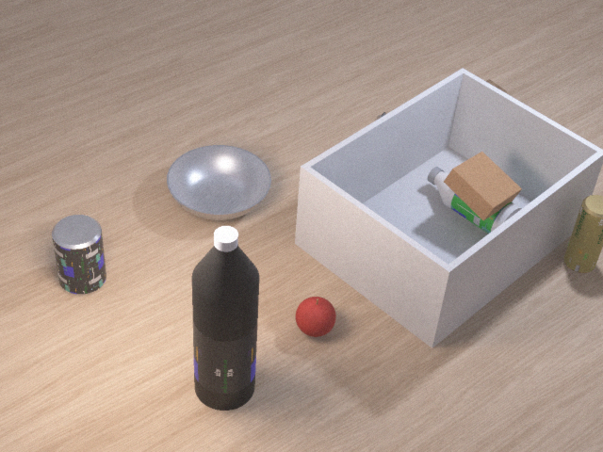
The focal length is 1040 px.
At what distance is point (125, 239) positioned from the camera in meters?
1.72

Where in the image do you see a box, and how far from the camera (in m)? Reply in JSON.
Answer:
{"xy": [482, 185], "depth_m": 1.698}

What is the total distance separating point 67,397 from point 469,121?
2.805 ft

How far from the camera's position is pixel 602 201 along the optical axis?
165.4cm

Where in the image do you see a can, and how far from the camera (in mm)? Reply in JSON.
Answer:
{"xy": [79, 254], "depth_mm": 1564}

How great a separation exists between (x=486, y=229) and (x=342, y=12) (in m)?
0.72

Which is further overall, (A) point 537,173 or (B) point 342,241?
(A) point 537,173

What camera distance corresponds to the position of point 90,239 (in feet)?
5.13

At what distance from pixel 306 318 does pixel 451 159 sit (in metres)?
0.51

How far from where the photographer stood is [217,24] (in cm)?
218.6

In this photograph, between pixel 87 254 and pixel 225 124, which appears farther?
pixel 225 124

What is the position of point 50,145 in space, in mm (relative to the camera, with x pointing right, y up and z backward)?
(-452, 145, -1881)

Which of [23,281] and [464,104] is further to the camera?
[464,104]

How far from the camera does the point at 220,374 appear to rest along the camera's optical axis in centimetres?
143.1

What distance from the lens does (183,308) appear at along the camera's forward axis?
1.62 metres

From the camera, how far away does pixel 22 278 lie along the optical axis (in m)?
1.65

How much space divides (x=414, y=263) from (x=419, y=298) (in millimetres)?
62

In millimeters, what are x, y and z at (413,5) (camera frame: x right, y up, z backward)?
(244, 483, -2284)

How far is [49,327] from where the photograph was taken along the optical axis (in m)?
1.58
